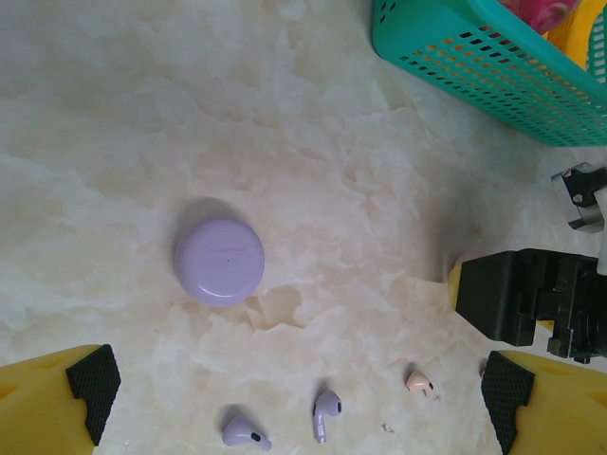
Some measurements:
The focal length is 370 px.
Assuming x increases rightward, does the teal basket at pixel [470, 47] have a larger x-coordinate than the image's centre pixel?
a. yes b. no
a. yes
If the camera panned right, would the teal basket at pixel [470, 47]'s distance from the centre of the view grow?
a. yes b. no
b. no
